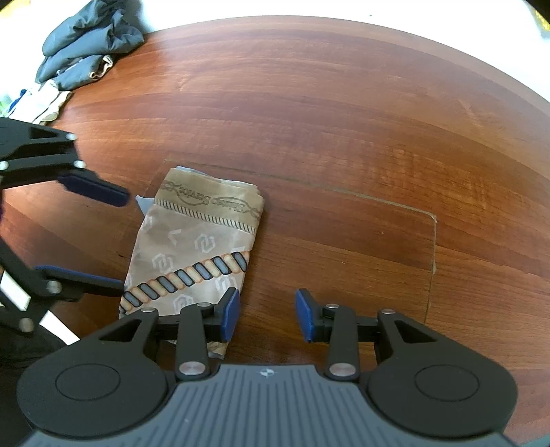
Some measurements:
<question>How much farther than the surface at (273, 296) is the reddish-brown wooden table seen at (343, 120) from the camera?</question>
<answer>6.8 centimetres</answer>
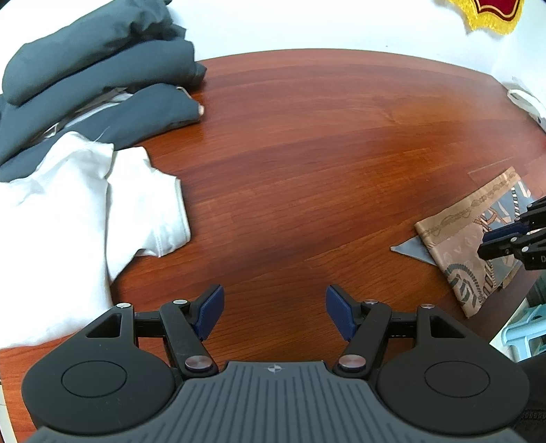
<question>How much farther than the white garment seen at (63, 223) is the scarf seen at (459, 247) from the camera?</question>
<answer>8.0 centimetres</answer>
